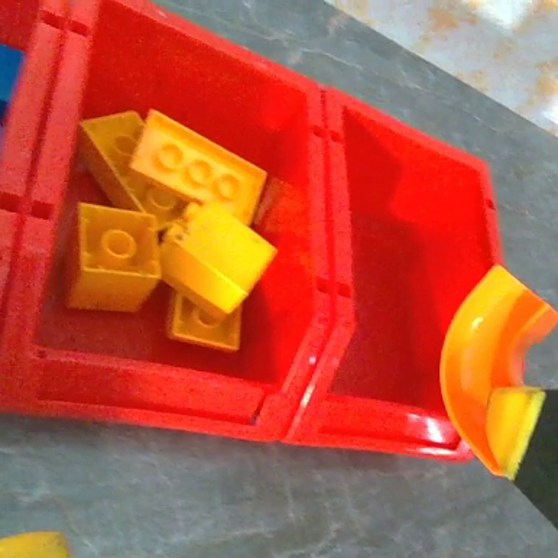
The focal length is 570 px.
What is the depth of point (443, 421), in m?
0.305
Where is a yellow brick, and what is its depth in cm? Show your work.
Pixel: (213, 259)
Endpoints: (171, 227), (250, 288)
Span in the image = √((250 − 171)² + (288 − 227)²) = 100 px
True span ≈ 4.3 cm
Depth = focal length × true span ÷ span in the image = 570 × 4.3 ÷ 100 = 24.5 cm
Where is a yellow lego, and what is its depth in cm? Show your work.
Pixel: (175, 158)
Endpoints: (140, 139), (258, 198)
Span in the image = √((258 − 140)² + (198 − 139)²) = 132 px
True span ≈ 6.4 cm
Depth = focal length × true span ÷ span in the image = 570 × 6.4 ÷ 132 = 27.6 cm
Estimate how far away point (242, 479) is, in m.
0.280
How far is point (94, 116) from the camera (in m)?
0.291
